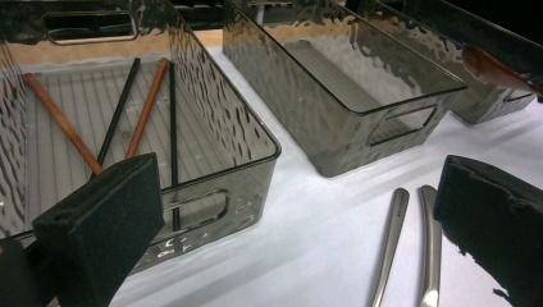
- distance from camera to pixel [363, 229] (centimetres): 22.5
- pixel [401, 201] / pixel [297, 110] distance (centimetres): 12.5
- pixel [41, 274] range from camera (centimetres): 5.0
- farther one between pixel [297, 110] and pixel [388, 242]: pixel [297, 110]
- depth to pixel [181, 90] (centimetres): 31.0
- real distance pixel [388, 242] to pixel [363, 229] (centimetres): 2.1
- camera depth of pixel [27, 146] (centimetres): 22.9
